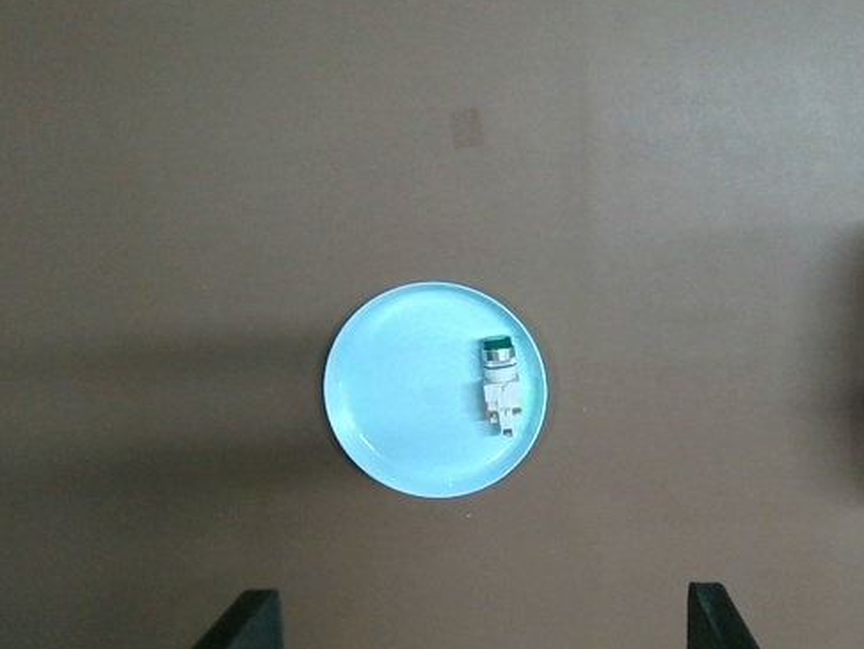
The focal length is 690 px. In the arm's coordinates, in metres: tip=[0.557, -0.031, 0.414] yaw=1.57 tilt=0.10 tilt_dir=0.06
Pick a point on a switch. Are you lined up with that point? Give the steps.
Switch: pixel (500, 384)
Where the gripper would land: (516, 323)
Error right in the picture ≈ -0.014 m
Error up in the picture ≈ -0.047 m
Picture right, in the arm's axes = (cos(yaw), sin(yaw)) = (cos(1.57), sin(1.57)) = (0.001, 1.000)
Picture up, in the arm's axes = (-sin(yaw), cos(yaw)) = (-1.000, 0.001)
Move = error right * picture right + error up * picture up = -0.014 * (0.001, 1.000) + (-0.047) * (-1.000, 0.001) = (0.047, -0.014) m
New position = tip + move = (0.557, -0.031) + (0.047, -0.014) = (0.604, -0.045) m
Length of the move = sqrt(0.047^2 + (-0.014)^2) = 0.049 m
Lined up (within 0.02 m)? 0.049 >= 0.02, so no
